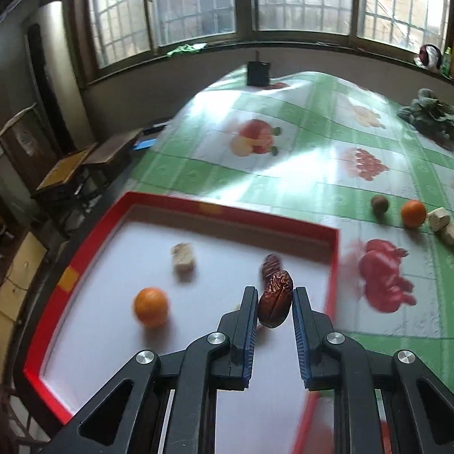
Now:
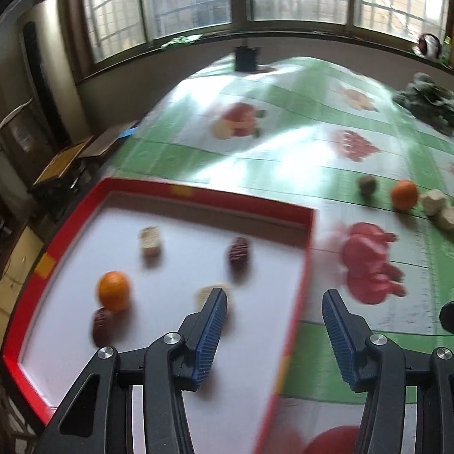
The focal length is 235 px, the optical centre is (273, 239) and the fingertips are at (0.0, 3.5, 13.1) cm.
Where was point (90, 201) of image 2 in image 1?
[112, 214]
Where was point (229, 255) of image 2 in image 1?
[262, 272]
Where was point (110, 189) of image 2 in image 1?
[132, 202]
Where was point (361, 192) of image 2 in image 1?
[373, 210]
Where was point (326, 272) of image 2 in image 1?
[347, 285]
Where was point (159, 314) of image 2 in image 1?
[197, 327]
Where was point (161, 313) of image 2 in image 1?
[198, 326]
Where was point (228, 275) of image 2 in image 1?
[262, 291]
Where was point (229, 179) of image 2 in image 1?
[252, 197]
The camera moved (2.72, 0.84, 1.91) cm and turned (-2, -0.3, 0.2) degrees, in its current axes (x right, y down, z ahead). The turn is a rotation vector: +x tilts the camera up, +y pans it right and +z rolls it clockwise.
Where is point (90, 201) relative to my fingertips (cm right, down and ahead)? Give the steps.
Same point in image 1: (112, 214)
Lens distortion: too large to triangulate
Estimated depth ≈ 22.0 cm
Right of the camera ≈ -22.6 cm
Down from the camera ≈ -4.7 cm
Offset = (right, down, depth) − fingertips = (-22.6, -4.7, 22.0) − (0.0, 3.5, 13.1) = (-22.6, -8.2, 8.9) cm
Between the fingers? no
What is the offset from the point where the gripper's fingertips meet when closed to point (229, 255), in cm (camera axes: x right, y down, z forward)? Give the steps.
Same point in image 1: (262, 272)
Lens distortion: small
With the camera's turn undone = (262, 272) rotated by (2, 0.3, -0.2) degrees = (263, 264)
Shift in x = 263 − 229 = 34 px
Pixels from centre = 263 − 273 = -10 px
Depth = (focal length × move right − pixels from centre × move ahead) / shift = (235 × 2.72 − (-10) × 1.91) / 34 = (639.2 − (-19.1)) / 34 = 658.3 / 34 = 19.4 cm
Right of the camera = (x − centre x) × depth / focal length = (229 − 273) × 19.4 / 235 = -3.6 cm
Down from the camera = (y − centre y) × depth / focal length = (255 − 239) × 19.4 / 235 = 1.3 cm
Offset = (right, down, depth) − fingertips = (-3.6, 1.3, 19.4) − (0.0, 3.5, 13.1) = (-3.6, -2.2, 6.3) cm
Between the fingers? no
